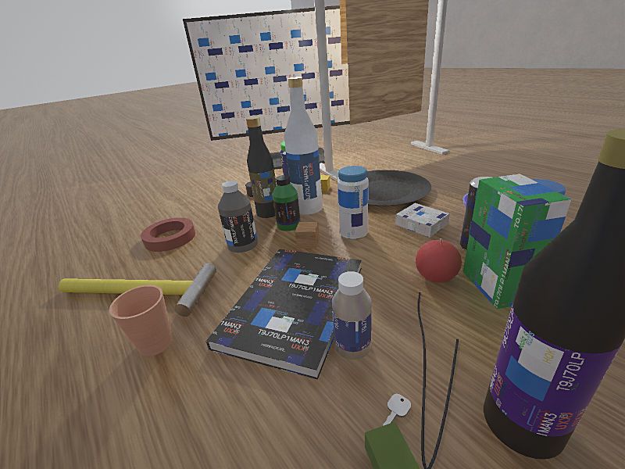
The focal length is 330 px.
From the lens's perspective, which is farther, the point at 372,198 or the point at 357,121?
the point at 357,121

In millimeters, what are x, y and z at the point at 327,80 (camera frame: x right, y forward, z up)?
(41, 906, 416)

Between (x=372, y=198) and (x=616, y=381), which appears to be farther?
(x=372, y=198)

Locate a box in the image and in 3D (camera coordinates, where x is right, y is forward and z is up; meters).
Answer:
(510, 232), at (0.262, 0.441, 0.003)

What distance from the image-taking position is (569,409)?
28.3 cm

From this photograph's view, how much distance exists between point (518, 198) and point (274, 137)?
121.8 centimetres

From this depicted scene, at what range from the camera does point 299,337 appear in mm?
457

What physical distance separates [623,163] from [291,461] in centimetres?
37.1

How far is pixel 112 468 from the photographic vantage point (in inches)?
13.71

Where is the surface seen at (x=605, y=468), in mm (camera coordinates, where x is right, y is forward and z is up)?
(274, 312, -219)

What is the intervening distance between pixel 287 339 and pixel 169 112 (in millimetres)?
2410

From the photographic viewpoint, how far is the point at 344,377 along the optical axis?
41.8 cm

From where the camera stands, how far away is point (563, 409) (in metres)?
0.283

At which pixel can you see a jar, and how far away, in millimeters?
(353, 202), 648 millimeters

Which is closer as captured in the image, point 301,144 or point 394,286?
point 394,286

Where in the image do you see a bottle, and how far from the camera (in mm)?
[260,170], 757 mm

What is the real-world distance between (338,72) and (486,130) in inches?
25.84

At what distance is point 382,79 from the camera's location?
0.965m

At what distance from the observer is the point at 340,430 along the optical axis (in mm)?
363

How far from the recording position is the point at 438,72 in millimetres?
1045
